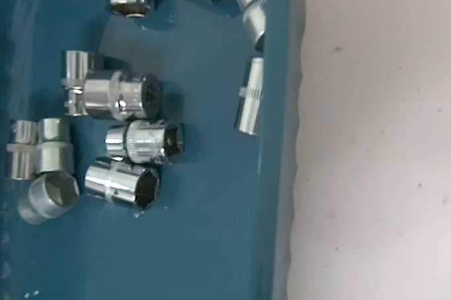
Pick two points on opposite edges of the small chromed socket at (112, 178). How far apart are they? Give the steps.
Actual size: about 3.1 cm
Edge pixels: (86, 171), (157, 191)
Size in the image = sqrt((157 - 86)^2 + (191 - 171)^2) = 74 px
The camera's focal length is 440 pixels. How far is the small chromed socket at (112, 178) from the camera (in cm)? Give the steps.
Depth = focal length * actual size / size in the image = 440 * 3.1 / 74 = 18.4 cm
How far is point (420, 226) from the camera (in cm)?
15.6
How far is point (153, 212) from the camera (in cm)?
19.4
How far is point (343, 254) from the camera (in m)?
0.166
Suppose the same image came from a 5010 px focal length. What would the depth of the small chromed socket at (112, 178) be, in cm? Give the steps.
Depth = focal length * actual size / size in the image = 5010 * 3.1 / 74 = 209.9 cm
